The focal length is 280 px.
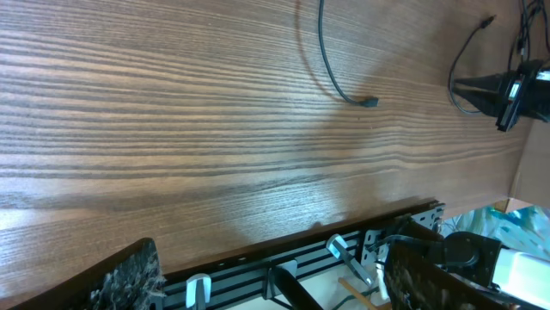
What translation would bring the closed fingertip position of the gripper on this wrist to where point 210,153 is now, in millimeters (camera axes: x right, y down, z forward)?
(-68, -36, 201)

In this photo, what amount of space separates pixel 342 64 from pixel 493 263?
12.80 inches

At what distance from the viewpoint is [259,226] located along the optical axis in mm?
356

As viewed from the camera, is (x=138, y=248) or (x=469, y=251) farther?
(x=469, y=251)

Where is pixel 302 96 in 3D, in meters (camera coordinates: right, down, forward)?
(0.033, -0.072, 0.336)

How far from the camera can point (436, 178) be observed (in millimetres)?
554

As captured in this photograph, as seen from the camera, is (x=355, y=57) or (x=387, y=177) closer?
(x=355, y=57)

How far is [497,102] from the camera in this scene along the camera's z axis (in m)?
0.428

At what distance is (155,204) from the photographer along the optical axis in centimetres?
28.0

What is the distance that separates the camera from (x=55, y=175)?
0.230m

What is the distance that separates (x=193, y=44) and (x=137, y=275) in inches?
8.94

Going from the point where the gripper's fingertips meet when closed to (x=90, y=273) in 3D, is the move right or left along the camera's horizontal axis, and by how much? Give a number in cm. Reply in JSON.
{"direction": "left", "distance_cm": 4.4}

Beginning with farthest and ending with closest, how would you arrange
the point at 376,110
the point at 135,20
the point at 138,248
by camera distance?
the point at 376,110, the point at 135,20, the point at 138,248

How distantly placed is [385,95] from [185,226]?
32.7 centimetres

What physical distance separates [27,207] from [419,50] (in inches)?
20.15

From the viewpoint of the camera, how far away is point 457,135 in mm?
551

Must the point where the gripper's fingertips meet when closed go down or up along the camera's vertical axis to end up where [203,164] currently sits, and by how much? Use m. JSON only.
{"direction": "up", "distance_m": 0.024}

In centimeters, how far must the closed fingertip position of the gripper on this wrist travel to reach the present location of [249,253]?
27.7

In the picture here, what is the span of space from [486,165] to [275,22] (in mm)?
643

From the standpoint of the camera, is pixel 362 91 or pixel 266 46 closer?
pixel 266 46

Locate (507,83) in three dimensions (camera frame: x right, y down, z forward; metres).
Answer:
(0.343, -0.108, 0.408)

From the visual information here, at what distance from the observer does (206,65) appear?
269 mm

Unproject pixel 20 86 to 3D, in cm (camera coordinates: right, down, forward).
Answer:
(-19.0, -5.1, 20.5)

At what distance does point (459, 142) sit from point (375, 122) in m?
0.270

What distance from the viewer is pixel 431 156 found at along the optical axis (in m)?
0.521

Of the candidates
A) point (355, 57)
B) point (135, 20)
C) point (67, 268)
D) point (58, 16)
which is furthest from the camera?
point (355, 57)

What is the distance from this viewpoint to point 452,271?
1.272ft
